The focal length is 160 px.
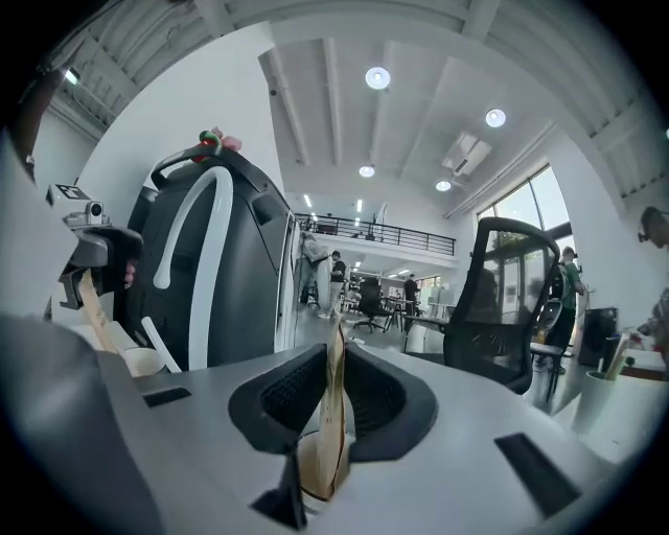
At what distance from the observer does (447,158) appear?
148.06 inches

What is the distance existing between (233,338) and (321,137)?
6904 mm

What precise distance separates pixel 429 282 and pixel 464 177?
16.187 feet

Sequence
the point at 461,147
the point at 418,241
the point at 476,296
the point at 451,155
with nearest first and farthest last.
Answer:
the point at 476,296 → the point at 461,147 → the point at 451,155 → the point at 418,241

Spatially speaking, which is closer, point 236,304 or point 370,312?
point 236,304

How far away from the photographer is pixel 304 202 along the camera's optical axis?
7136 millimetres

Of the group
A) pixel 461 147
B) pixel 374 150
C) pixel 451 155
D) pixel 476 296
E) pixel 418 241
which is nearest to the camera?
pixel 476 296

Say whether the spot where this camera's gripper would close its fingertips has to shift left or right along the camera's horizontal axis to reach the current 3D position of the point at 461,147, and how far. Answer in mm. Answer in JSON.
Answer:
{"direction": "right", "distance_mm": 3596}

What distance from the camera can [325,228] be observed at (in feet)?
22.691

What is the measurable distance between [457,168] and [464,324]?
535.4cm

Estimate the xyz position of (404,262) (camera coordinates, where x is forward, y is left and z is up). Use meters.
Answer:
(6.436, -2.952, 0.153)

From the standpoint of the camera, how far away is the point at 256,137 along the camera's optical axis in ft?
6.192

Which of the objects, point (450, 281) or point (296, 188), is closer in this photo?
point (450, 281)

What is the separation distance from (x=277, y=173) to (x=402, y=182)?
551.7cm

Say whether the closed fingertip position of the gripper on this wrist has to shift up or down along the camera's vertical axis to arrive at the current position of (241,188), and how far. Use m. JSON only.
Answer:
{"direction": "up", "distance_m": 0.273}

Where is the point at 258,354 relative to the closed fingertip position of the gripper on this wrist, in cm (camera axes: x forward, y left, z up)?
(38.4, 26.5, -26.3)

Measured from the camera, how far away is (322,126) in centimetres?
457.2

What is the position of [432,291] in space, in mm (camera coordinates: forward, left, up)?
(6372, -4341, -1101)

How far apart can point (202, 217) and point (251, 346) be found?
1.362ft

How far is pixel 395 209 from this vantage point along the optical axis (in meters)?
6.213

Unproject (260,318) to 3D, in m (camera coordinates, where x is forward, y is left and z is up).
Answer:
(0.510, 0.259, -0.182)

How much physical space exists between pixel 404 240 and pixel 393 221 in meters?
0.936

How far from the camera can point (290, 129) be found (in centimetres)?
454.2

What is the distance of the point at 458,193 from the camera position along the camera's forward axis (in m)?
5.125

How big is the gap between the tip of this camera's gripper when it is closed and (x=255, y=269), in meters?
0.434

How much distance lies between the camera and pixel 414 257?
19.108ft

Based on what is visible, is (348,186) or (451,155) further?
(348,186)
